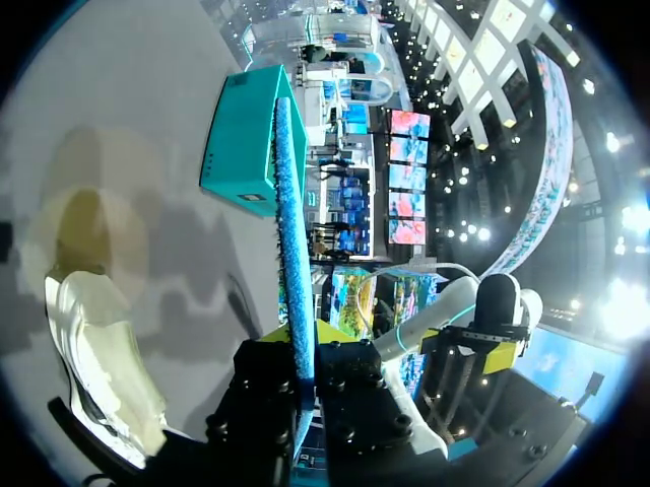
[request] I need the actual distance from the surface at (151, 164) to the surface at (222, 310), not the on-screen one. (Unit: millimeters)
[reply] 364 millimeters
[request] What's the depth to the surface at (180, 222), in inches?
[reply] 12.4 inches
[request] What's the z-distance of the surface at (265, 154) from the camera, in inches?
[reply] 13.5 inches
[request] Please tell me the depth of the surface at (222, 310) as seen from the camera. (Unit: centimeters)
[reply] 46.3 centimeters
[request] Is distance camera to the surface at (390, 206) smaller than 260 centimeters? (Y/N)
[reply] N
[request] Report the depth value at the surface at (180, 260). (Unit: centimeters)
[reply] 31.8 centimeters
